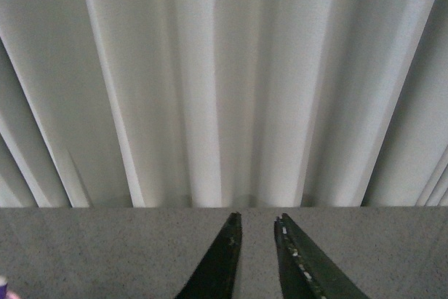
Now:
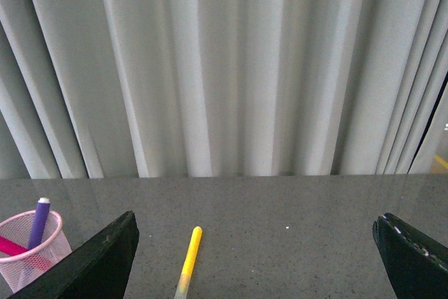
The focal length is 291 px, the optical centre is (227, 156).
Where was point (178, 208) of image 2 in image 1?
[183, 256]
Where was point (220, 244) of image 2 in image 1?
out of view
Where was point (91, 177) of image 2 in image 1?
[73, 206]
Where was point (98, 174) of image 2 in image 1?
[82, 203]
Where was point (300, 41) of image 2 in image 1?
[340, 46]
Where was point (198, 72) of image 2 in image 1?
[211, 85]
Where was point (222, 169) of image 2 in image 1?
[233, 198]
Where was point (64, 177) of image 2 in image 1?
[40, 205]
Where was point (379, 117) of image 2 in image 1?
[433, 144]
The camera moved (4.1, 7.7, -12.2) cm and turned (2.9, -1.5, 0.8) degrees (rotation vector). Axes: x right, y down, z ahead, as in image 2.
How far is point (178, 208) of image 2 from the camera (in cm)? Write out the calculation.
In image 1: (183, 256)
Lens distortion: small
With the camera's turn undone = (183, 256) rotated by (-2.9, 1.5, -0.8) degrees = (192, 273)
Shift in y = 273 - 208 = 65 px
Pixels from centre = 273 - 156 = 117 px
Depth = (focal length · move down - pixels from centre · move ahead) / shift = (291 · 7.7 - 117 · (-12.2)) / 65 = (2240.7 - (-1427.4)) / 65 = 3668.1 / 65 = 56.4 cm
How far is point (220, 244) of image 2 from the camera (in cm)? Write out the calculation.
In image 1: out of view, so can't triangulate
Depth by eye ≈ 47.8 cm
